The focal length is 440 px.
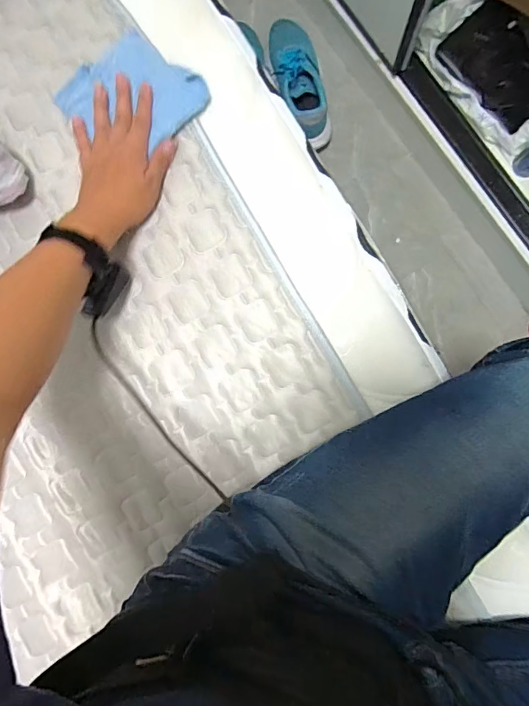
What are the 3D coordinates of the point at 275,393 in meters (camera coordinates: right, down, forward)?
(0.014, 0.052, 0.554)

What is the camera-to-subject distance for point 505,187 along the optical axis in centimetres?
90.0

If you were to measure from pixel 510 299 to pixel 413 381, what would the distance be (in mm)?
589

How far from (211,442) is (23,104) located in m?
0.516

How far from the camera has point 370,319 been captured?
538 millimetres

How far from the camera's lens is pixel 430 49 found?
0.884m

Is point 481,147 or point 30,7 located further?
point 481,147

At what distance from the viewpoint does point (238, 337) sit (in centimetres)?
55.6

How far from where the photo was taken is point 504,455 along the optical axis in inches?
15.97

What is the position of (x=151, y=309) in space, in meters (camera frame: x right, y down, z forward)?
(-0.146, -0.056, 0.561)

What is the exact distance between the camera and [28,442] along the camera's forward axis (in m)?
0.557

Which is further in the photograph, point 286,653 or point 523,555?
point 523,555

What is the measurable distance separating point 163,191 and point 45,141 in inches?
6.77

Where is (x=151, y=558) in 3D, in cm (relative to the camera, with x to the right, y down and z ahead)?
(-14.6, 26.4, 56.0)

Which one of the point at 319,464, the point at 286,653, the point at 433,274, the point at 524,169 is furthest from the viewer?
the point at 433,274

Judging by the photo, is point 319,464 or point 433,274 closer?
point 319,464

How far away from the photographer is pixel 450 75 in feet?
2.917

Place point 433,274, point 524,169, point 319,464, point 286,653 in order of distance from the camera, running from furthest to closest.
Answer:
1. point 433,274
2. point 524,169
3. point 319,464
4. point 286,653

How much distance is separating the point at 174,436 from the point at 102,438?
0.092 meters

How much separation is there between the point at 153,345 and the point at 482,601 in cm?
50.9

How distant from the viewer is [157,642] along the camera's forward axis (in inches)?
12.94

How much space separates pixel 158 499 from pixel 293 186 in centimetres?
43.8

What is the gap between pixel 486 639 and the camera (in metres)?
0.513
